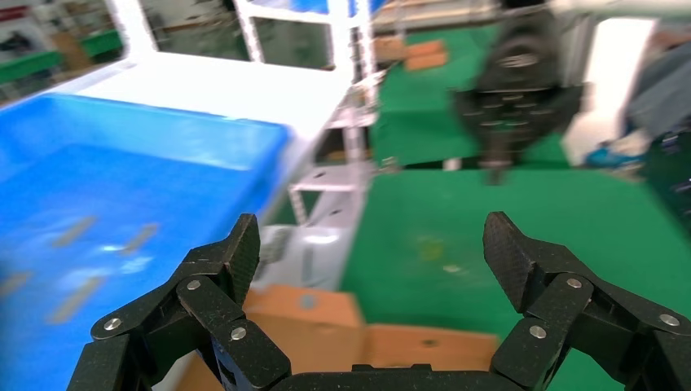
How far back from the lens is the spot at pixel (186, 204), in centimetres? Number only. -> 39.5
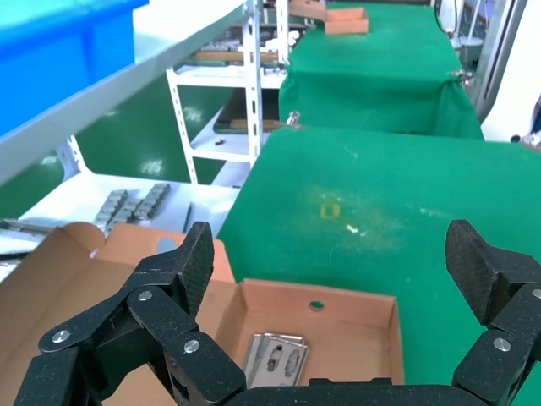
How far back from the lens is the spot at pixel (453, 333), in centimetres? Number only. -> 40.7
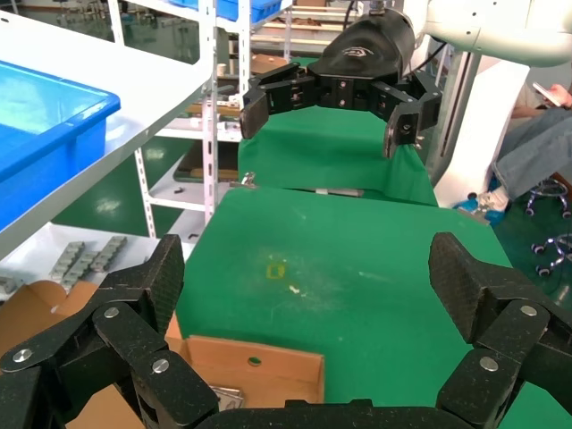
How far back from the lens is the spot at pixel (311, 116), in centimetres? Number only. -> 134.8
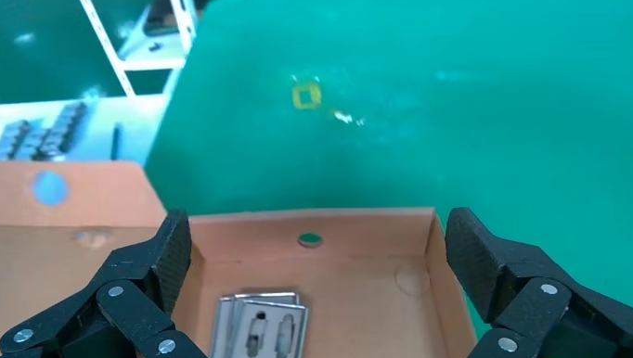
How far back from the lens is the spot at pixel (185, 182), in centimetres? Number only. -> 37.1
